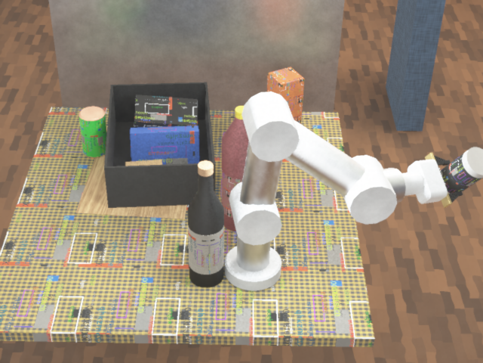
**Is the box at <165, 144> further back in the scene than the bottle at <463, 171>?
A: No
B: Yes**
B

**Which is nearer in depth, the can at <93, 131> or the surface at <213, 100>?
A: the can at <93, 131>
B: the surface at <213, 100>**
A

**camera to the surface at <70, 129> distance pls
A: 2.28 meters
B: 3.28 meters**
A

**Which is the far one, the surface at <177, 145> or the surface at <236, 132>?
A: the surface at <177, 145>
B: the surface at <236, 132>**
A

**The surface at <113, 236> and the surface at <11, 46>: which is further from the camera?
A: the surface at <113, 236>
B: the surface at <11, 46>**
B

**Can you tell how far the surface at <355, 32> is from the camera?
A: 8.55 meters
B: 2.17 meters
C: 4.31 meters**
C

**Straight-line distance, the box at <165, 144> to the bottle at <463, 171>?
A: 2.55 meters
B: 4.65 meters
C: 1.40 meters
D: 0.77 meters**
D

